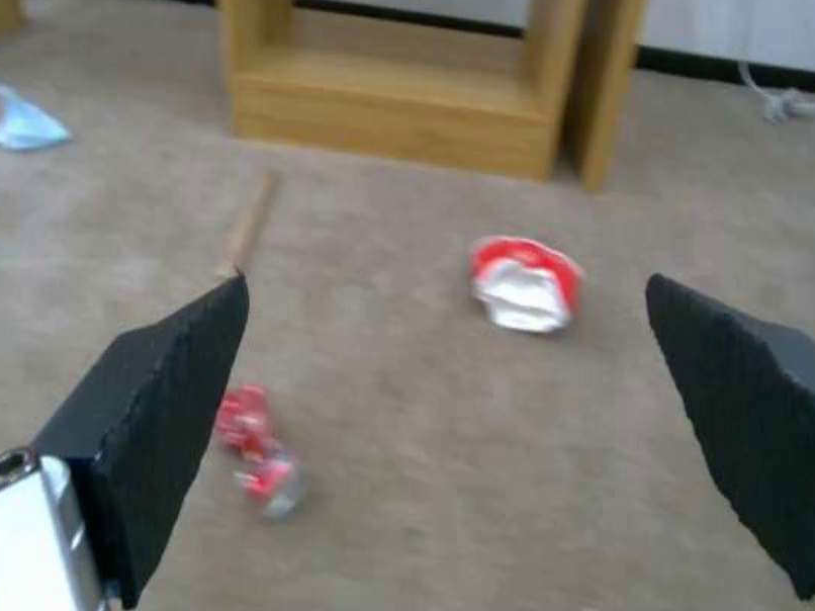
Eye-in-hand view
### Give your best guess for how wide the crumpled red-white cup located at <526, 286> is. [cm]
It measures about 14.5 cm.

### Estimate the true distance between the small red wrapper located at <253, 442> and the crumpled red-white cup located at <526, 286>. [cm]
They're about 36.0 cm apart.

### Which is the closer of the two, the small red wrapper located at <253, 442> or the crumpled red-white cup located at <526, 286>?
The closer one is the small red wrapper.

